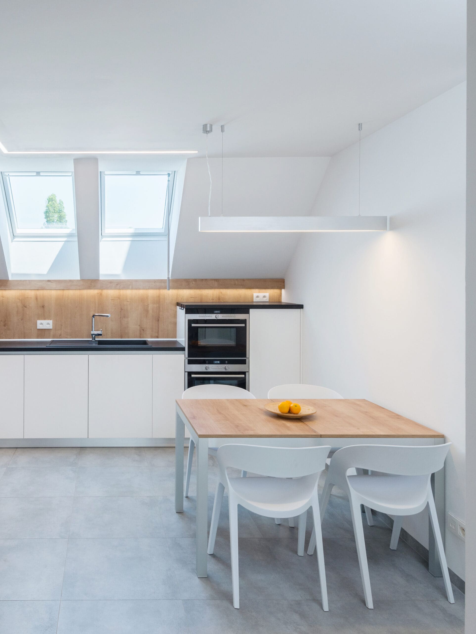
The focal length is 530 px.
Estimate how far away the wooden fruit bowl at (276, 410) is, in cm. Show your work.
Edges: (264, 408), (315, 412)
Real size ≈ 31.0 cm
Apparent size = √((315 - 264)² + (412 - 408)²) = 51 px
Depth = focal length × real size / apparent size = 530 × 31.0 / 51 = 322.2 cm
